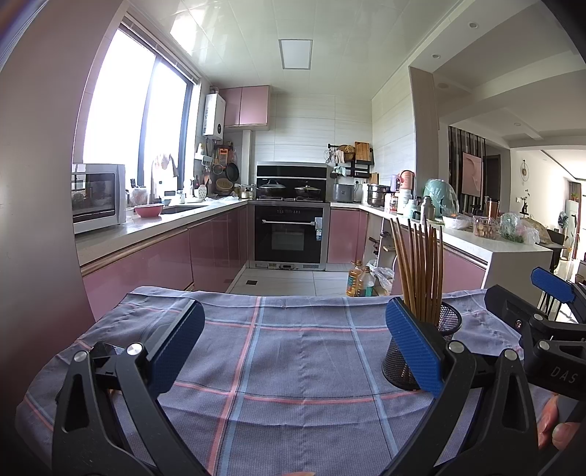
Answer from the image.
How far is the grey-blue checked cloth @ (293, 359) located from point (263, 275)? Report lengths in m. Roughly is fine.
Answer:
About 2.2 metres.
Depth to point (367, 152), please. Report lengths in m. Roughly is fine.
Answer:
I'd estimate 2.8 metres.
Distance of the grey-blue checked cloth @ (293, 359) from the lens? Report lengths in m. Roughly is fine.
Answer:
Its depth is about 0.3 metres.
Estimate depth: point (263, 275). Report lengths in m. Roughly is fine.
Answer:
About 2.4 metres.
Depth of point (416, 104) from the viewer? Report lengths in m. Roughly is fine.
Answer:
Approximately 1.5 metres.
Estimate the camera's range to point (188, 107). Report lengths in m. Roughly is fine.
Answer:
Maybe 2.0 metres.
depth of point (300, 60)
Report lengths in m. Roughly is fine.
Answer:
I'd estimate 1.8 metres.
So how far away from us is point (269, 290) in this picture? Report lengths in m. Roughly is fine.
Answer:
2.1 metres or so.
